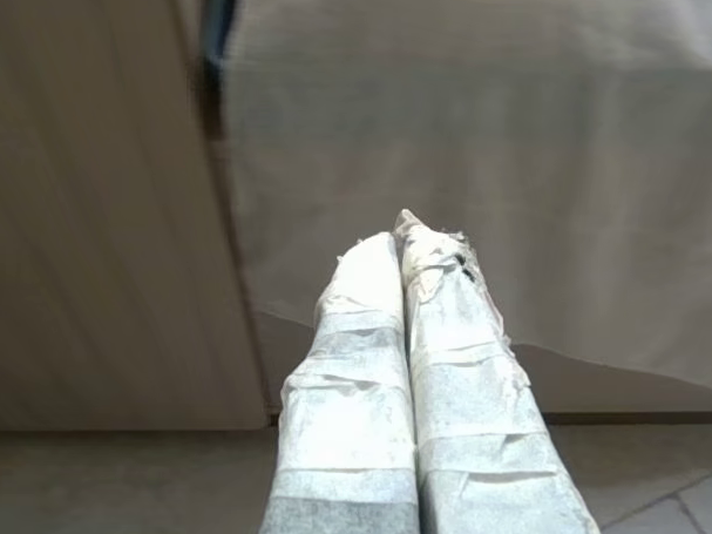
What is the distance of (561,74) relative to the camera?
1.169 ft

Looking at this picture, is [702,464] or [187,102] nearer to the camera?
[187,102]

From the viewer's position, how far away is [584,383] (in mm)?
633

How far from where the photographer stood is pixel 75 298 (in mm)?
488

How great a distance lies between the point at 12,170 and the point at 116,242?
7.4 centimetres

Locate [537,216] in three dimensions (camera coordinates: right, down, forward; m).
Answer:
(0.102, -0.028, 0.427)

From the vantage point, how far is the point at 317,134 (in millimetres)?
385

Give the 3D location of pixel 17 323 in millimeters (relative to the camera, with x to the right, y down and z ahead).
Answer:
(-238, 40, 518)

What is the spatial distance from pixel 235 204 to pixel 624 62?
0.698 ft

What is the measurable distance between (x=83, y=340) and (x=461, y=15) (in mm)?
354

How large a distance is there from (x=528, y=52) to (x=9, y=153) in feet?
0.842

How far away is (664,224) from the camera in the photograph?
1.406 feet

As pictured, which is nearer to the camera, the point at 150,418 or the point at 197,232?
the point at 197,232

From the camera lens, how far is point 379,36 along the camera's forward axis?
0.350 m

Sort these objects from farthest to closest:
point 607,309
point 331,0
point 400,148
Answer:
point 607,309 → point 400,148 → point 331,0

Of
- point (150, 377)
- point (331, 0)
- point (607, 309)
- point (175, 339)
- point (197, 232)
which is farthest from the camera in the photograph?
point (150, 377)

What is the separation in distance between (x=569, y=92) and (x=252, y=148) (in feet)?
0.521

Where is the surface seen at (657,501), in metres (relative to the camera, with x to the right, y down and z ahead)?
(0.275, 0.215, 0.682)

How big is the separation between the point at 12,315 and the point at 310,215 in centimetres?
23.1

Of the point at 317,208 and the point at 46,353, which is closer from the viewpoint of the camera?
the point at 317,208

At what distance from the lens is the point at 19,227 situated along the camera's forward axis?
0.424 m

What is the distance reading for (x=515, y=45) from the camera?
35.0 centimetres

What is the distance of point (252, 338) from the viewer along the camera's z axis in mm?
545
